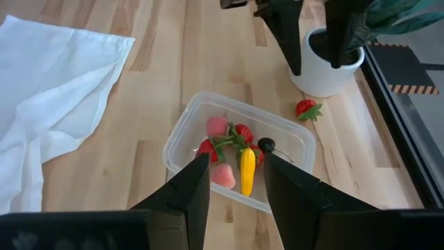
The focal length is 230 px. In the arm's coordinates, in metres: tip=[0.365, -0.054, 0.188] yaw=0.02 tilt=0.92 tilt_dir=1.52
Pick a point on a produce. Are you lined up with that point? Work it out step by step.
Produce: at (248, 169)
Where the gripper would land, going straight down: (215, 224)
Offset right in the image ≈ 0.037 m
Offset up in the image ≈ 0.058 m
Image right, in the arm's axes = (cos(yaw), sin(yaw)) = (cos(0.02), sin(0.02)) = (1.000, 0.020)
Image up, in the arm's axes = (-sin(yaw), cos(yaw)) = (-0.020, 1.000)
Move = offset right * image right + offset up * image up = 0.037 * (1.000, 0.020) + 0.058 * (-0.020, 1.000) = (0.036, 0.059) m
New position = tip + move = (0.365, -0.054) + (0.036, 0.059) = (0.401, 0.005) m
Length of the move = sqrt(0.036^2 + 0.059^2) = 0.069 m
Lined up (within 0.02 m)? 0.069 >= 0.02, so no
